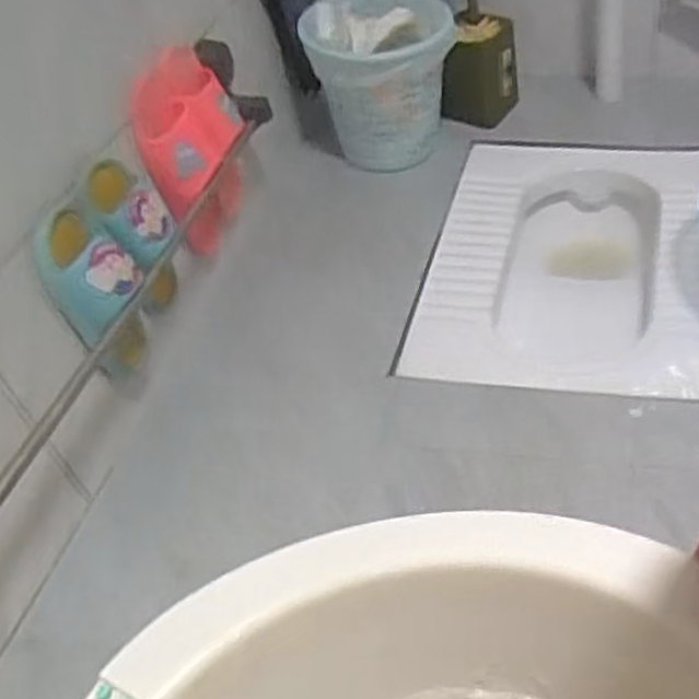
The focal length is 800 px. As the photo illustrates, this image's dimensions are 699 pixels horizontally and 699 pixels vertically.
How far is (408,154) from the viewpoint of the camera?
1404 mm

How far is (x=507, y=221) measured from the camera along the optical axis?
1323 millimetres

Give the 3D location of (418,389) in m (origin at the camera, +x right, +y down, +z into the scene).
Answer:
(0.091, 0.053, 1.023)

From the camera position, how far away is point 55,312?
90.7 cm

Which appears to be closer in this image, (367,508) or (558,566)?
(558,566)

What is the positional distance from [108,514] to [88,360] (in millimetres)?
169

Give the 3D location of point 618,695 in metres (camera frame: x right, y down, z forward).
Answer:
(0.207, 0.267, 0.570)

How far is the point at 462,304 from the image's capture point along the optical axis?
1.139 metres

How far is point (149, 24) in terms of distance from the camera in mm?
1231

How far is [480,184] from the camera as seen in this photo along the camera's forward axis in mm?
1347

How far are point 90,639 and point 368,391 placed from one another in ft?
1.383

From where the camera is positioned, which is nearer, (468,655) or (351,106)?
(468,655)

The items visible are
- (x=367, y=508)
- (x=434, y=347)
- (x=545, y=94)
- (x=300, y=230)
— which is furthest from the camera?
(x=545, y=94)

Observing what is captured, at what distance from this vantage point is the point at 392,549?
588 mm

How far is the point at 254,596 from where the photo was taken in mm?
575

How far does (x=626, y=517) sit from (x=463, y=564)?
335mm

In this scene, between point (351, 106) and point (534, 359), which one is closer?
point (534, 359)

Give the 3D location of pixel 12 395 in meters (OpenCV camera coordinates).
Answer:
(-0.314, 0.049, 0.825)

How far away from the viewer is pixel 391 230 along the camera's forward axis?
4.400ft

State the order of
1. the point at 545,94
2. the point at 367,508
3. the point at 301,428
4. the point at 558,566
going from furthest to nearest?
the point at 545,94, the point at 301,428, the point at 367,508, the point at 558,566

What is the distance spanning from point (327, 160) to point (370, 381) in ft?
1.825

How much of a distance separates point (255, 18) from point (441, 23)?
0.938 ft

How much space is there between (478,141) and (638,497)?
0.806 m
